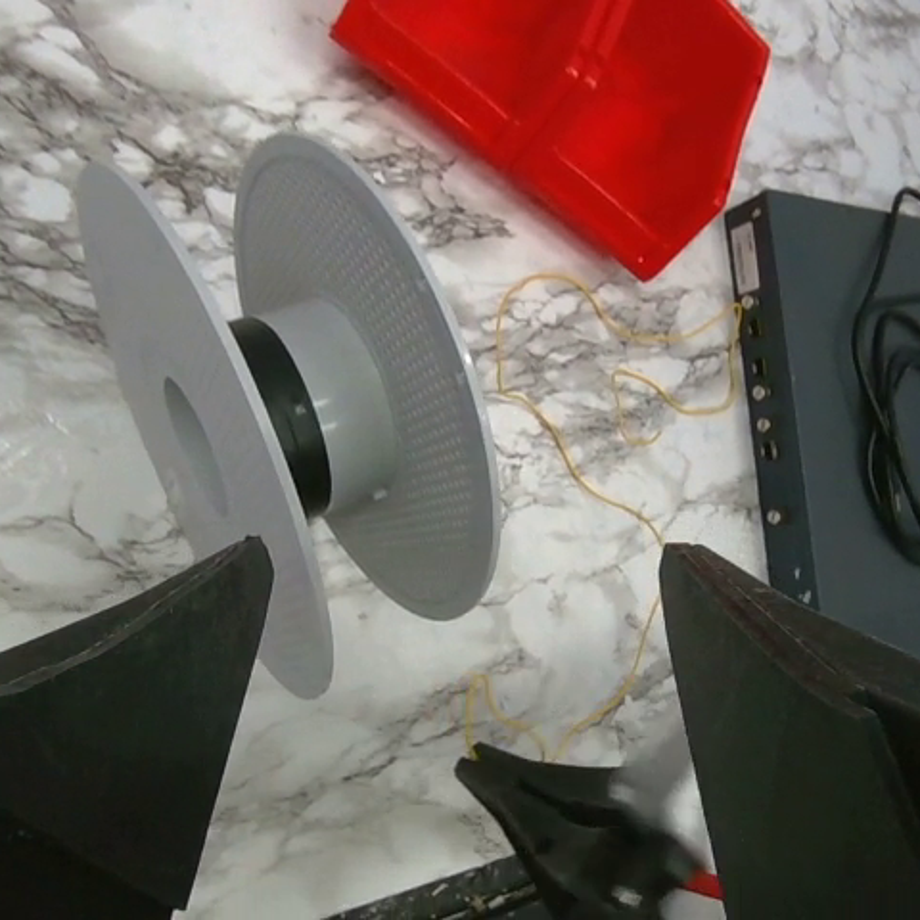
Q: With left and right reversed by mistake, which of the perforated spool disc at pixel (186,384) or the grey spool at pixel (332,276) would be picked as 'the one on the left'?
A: the grey spool
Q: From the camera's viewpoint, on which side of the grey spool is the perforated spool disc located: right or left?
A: left
